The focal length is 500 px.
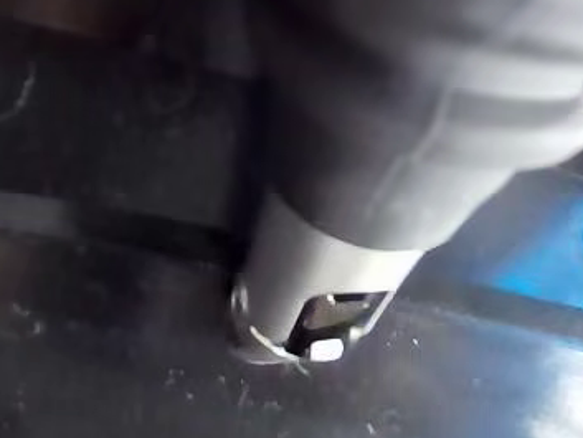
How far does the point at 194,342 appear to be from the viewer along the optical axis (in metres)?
0.132

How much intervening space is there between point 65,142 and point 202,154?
33 millimetres

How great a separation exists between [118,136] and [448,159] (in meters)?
0.075

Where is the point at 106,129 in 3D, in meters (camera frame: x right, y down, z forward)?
(-0.043, -0.021, 0.112)

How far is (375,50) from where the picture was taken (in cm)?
6.2

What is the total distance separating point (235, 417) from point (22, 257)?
0.070 meters

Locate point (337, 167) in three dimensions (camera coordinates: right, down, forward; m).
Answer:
(0.007, -0.008, 0.077)

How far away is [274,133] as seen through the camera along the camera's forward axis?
8.2 cm

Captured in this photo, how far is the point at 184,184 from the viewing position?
11.7cm

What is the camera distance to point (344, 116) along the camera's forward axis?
7.1cm

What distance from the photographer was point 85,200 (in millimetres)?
118

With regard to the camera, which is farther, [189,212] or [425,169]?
[189,212]

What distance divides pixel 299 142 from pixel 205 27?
0.043 meters

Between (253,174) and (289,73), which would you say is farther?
(253,174)

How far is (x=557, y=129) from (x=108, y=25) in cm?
8.9

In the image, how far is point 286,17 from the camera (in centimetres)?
6.7

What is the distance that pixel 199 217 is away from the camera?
0.394ft

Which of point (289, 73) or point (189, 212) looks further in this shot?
point (189, 212)

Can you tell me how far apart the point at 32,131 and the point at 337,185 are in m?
0.077

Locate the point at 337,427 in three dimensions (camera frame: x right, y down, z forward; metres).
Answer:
(0.012, 0.055, 0.139)

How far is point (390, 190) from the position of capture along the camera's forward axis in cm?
7.8
